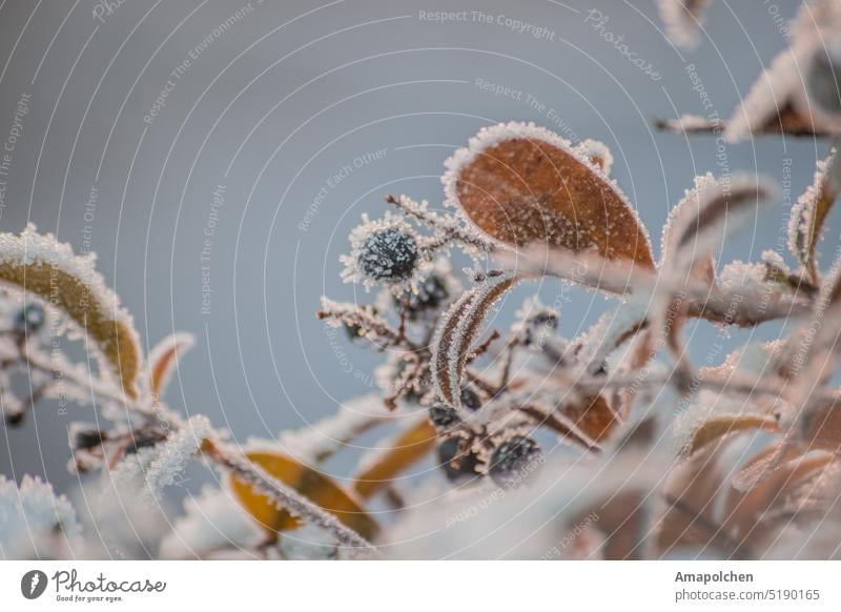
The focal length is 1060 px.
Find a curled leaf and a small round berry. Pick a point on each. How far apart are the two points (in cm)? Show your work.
Curled leaf: pixel (542, 194), depth ≈ 14.3 cm
Small round berry: pixel (388, 255), depth ≈ 14.4 cm
Offset across the image ≈ 2.3 cm
Depth offset = 14.4 - 14.3 = 0.1 cm
Straight-line distance = sqrt(offset across the image^2 + depth offset^2) = sqrt(2.3^2 + 0.1^2) = 2.3 cm
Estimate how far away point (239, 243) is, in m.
0.149
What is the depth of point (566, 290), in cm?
14.6
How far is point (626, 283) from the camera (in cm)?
14.5
